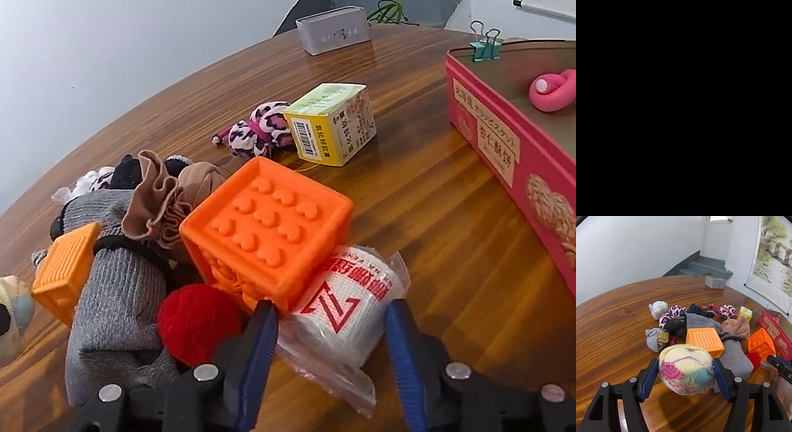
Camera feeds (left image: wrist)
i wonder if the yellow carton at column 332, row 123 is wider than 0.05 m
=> Yes
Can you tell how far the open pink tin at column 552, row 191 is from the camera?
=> 12.7 cm
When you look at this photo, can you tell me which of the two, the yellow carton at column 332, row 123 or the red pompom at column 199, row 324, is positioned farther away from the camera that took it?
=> The yellow carton
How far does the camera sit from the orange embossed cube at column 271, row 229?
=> 12.5 cm
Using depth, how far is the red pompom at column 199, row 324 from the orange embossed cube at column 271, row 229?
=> 5.2 cm
